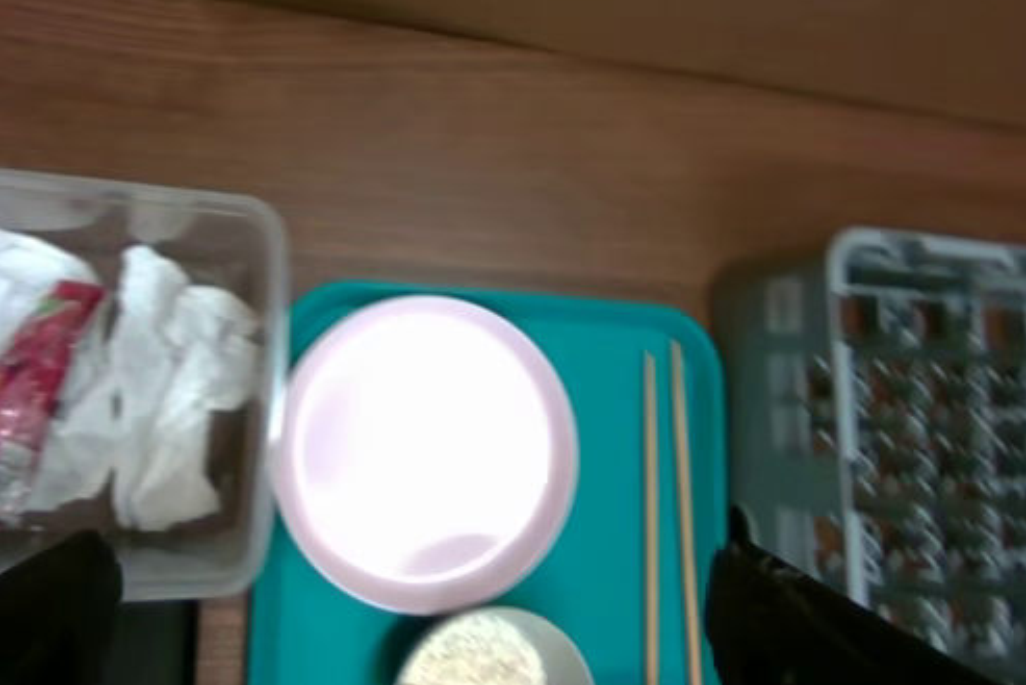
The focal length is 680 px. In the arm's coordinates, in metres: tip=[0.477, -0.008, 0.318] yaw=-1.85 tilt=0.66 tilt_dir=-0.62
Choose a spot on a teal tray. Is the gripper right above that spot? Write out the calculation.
Teal tray: pixel (327, 644)
Spot straight below the gripper: (282, 467)
Offset right in the picture ~ 0.030 m
Offset up in the picture ~ -0.103 m
Picture right, in the arm's axes = (cos(yaw), sin(yaw)) = (cos(-1.85), sin(-1.85)) = (-0.276, -0.961)
Picture up, in the arm's axes = (-sin(yaw), cos(yaw)) = (0.961, -0.276)
Move = offset right * picture right + offset up * picture up = 0.030 * (-0.276, -0.961) + (-0.103) * (0.961, -0.276) = (-0.107, 0.000) m
New position = tip + move = (0.477, -0.008) + (-0.107, 0.000) = (0.370, -0.008) m
Distance to move = sqrt((-0.107)**2 + 0.000**2) = 0.107 m
Lined up (within 0.02 m)? 0.107 >= 0.02, so no
